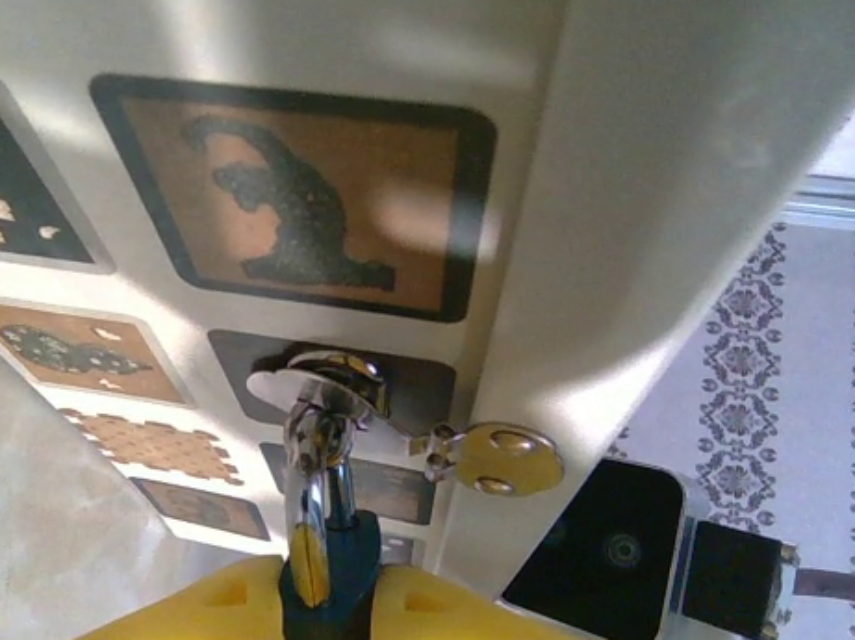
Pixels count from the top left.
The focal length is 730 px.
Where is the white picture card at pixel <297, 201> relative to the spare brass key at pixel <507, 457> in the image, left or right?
left
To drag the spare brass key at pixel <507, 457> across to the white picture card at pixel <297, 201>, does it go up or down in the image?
up
